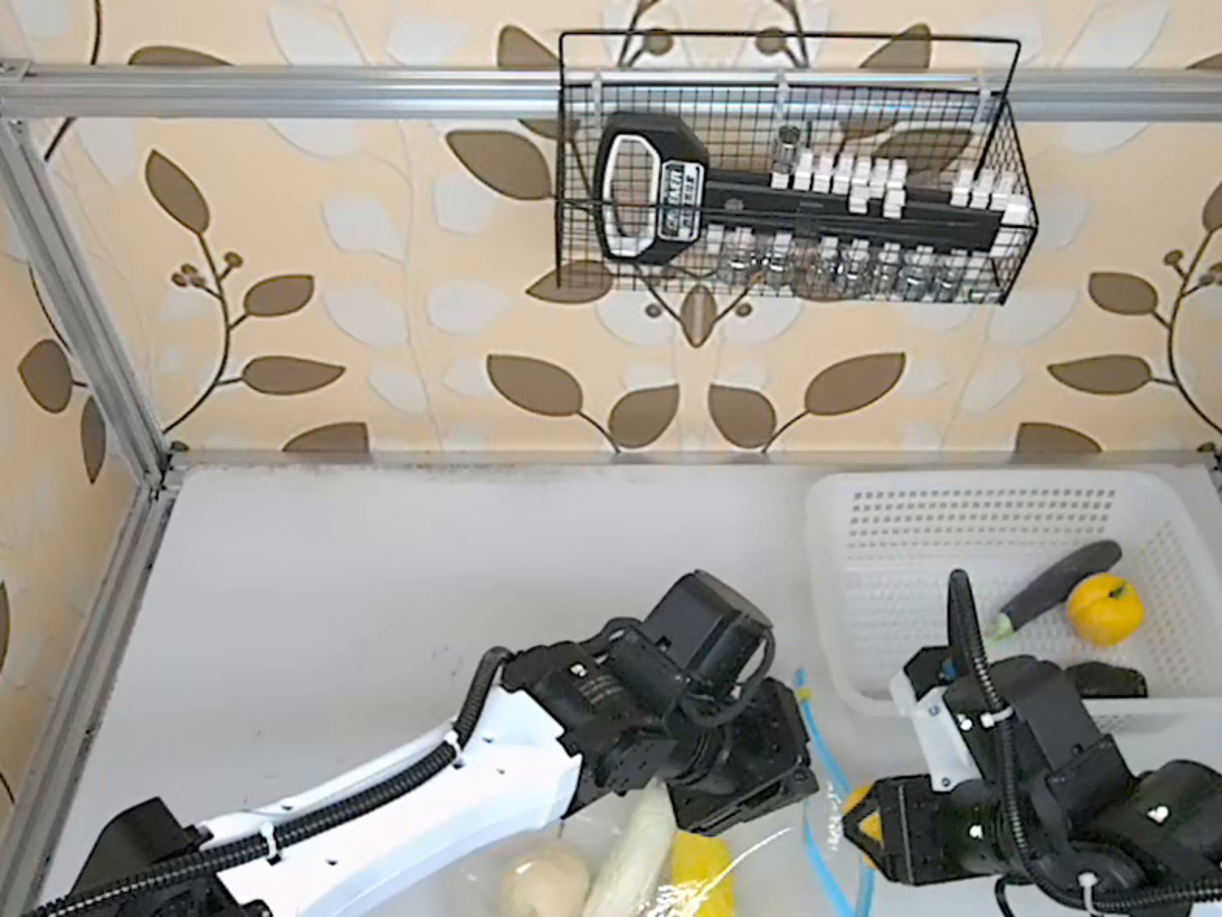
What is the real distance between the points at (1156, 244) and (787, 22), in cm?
41.6
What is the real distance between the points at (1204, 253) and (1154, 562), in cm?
29.4
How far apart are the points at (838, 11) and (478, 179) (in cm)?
33.2
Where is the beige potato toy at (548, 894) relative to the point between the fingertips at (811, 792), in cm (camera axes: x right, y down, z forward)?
-18.9, 9.2, 7.3
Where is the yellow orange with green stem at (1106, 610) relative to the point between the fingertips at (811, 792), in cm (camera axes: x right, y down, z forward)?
30.3, -12.0, 23.0
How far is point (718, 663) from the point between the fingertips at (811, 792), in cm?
20.0
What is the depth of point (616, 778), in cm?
59.5
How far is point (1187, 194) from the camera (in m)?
1.03
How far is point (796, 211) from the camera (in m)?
0.85
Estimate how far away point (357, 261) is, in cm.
108.0
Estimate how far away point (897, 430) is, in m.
1.24
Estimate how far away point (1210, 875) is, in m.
0.53
